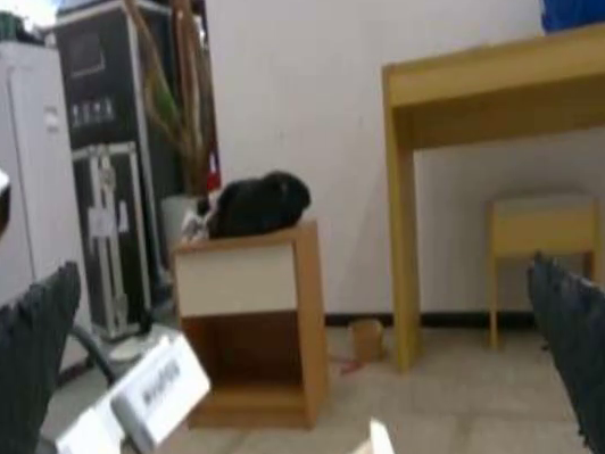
1. Does the spot at (107, 252) fall at a range of less than 5.2 feet from the camera? (Y/N)
N
2. For this image, determine the depth of the spot at (489, 65).
5.8 feet
3. So is the spot at (448, 249) further from the camera than 5.5 feet, would you say? (Y/N)
Y
4. What is the range offset of the spot at (415, 294) behind the spot at (179, 357)?
6.0 feet
5. How far away does the spot at (312, 7) sit from the point where this was shot?
7.6 feet
